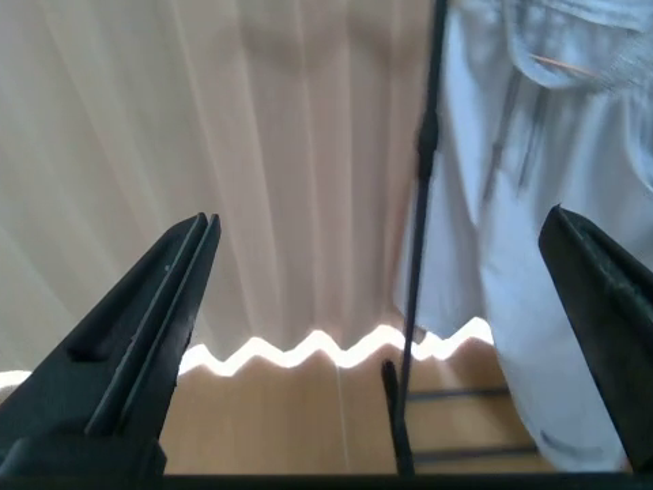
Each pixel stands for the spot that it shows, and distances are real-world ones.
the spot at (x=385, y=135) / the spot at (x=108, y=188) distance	0.525 metres
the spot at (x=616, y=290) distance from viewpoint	0.140 metres
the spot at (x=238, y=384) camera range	1.184 metres
